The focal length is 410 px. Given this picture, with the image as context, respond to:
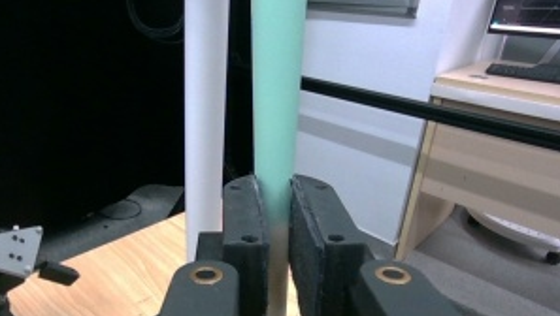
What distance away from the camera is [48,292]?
50.9cm

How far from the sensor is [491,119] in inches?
42.06

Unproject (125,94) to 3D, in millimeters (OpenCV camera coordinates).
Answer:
(-647, -264, 1675)

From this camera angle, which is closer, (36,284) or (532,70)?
(36,284)

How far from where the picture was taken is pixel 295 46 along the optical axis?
8.6 cm

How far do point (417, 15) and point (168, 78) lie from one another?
1.035 m

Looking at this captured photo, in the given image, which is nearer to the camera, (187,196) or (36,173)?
(187,196)

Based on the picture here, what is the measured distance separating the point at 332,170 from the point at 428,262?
55.2 cm

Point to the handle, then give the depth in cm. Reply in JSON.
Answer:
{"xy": [278, 81], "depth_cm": 8.8}

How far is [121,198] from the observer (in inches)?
72.99

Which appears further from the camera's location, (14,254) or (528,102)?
(528,102)

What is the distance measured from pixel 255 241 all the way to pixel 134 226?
6.116 feet

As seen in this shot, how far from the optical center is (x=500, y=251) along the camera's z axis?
6.193 ft

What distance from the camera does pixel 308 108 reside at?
181.4 centimetres

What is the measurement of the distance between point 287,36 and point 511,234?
2029 millimetres

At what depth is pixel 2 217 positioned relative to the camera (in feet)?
4.671

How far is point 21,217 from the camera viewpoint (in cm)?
148.8

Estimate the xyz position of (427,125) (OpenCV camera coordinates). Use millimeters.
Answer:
(510, -113, 1503)
